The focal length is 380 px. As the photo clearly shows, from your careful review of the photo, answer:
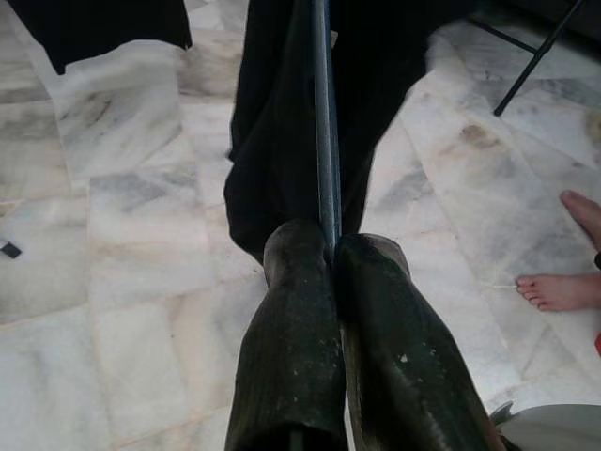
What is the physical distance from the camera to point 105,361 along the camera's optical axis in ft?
2.470

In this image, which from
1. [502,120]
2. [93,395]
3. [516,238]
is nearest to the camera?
[93,395]

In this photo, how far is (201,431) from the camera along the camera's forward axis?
713 mm

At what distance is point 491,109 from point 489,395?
82.5 cm

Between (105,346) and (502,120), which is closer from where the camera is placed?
(105,346)

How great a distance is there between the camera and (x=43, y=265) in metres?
0.829

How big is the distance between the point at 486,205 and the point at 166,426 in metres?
0.900

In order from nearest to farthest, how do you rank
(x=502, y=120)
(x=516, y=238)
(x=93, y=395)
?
1. (x=93, y=395)
2. (x=516, y=238)
3. (x=502, y=120)

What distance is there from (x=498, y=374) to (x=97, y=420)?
0.805 meters

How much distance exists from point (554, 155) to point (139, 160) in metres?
1.159

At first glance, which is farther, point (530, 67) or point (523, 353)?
point (530, 67)

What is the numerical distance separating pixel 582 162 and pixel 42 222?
1.445 m

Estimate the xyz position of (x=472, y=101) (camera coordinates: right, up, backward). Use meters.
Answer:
(0.515, 0.388, -1.176)

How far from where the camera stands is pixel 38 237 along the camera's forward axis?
2.816 feet

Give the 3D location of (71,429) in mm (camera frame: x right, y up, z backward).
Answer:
(-427, -368, -698)

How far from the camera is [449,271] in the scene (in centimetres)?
91.1

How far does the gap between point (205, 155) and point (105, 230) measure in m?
0.304

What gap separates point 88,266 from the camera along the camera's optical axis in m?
0.836

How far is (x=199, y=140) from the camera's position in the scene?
1.022 m

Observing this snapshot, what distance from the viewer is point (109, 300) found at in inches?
31.76

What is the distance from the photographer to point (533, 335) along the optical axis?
87.2 centimetres

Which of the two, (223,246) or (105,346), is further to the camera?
(223,246)

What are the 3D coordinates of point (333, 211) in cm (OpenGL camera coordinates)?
(0.7, 0.4, -9.2)
